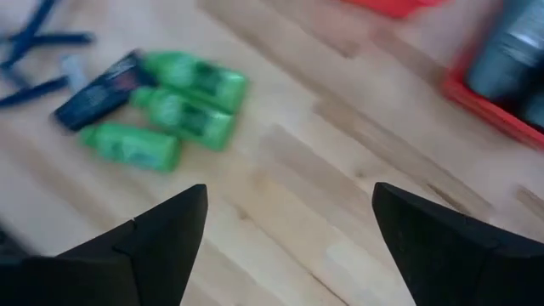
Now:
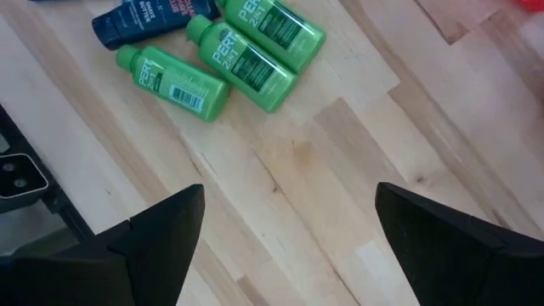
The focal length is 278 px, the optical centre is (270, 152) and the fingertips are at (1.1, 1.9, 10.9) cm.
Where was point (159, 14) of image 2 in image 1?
[104, 96]
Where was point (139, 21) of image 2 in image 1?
[90, 105]
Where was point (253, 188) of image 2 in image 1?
[222, 219]
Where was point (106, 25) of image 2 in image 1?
[64, 115]
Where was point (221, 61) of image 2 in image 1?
[168, 119]
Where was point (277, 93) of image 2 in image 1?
[218, 133]
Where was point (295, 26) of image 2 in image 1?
[216, 76]
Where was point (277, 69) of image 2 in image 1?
[213, 114]
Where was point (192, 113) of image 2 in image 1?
[152, 169]
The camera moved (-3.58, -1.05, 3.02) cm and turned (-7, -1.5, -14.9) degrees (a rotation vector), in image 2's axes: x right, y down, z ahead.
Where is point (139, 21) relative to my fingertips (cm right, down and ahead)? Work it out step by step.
Match in image 1: (90, 105)
Lens distortion: small
Corrected for the turn = (90, 105) rotated by (7, 1.5, 14.9) degrees = (116, 25)
Parallax in x = 116 - 139 = -23 px
Pixels from centre = 116 - 270 = -154 px
Depth = (focal length × move right - pixels from centre × move ahead) / parallax = (278 × (-3.58) - (-154) × 3.02) / (-23) = (-995.24 - (-465.08)) / (-23) = -530.16 / (-23) = 23.1 cm
Right of the camera = (x - centre x) × depth / focal length = (139 - 270) × 23.1 / 278 = -10.9 cm
Down from the camera = (y - centre y) × depth / focal length = (21 - 152) × 23.1 / 278 = -10.9 cm
Offset = (right, down, depth) - fingertips = (-10.9, -10.9, 23.1) - (1.1, 1.9, 10.9) = (-12.0, -12.8, 12.2) cm
Between the fingers? no
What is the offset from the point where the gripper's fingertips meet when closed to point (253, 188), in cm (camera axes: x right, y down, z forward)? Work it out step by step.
Match in image 1: (222, 219)
Lens distortion: small
Corrected for the turn = (222, 219) rotated by (7, 1.5, 14.9) degrees = (219, 171)
Parallax in x = 219 - 253 = -34 px
Pixels from centre = 219 - 270 = -51 px
Depth = (focal length × move right - pixels from centre × move ahead) / parallax = (278 × (-3.58) - (-51) × 3.02) / (-34) = (-995.24 - (-154.02)) / (-34) = -841.22 / (-34) = 24.7 cm
Right of the camera = (x - centre x) × depth / focal length = (253 - 270) × 24.7 / 278 = -1.5 cm
Down from the camera = (y - centre y) × depth / focal length = (188 - 152) × 24.7 / 278 = 3.2 cm
Offset = (right, down, depth) - fingertips = (-1.5, 3.2, 24.7) - (1.1, 1.9, 10.9) = (-2.6, 1.3, 13.8) cm
Between the fingers? no
